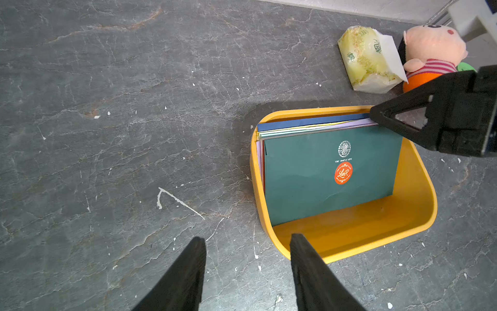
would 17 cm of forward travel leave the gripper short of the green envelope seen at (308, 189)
No.
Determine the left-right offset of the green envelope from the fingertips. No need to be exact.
8 cm to the right.
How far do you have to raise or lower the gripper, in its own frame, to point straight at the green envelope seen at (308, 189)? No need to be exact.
5 cm down.
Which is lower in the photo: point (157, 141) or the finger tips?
The finger tips.
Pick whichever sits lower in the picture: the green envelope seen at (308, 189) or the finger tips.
The finger tips.
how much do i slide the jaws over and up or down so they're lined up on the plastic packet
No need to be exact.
24 cm to the right, 10 cm up.
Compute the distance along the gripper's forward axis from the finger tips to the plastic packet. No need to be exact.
33 cm.
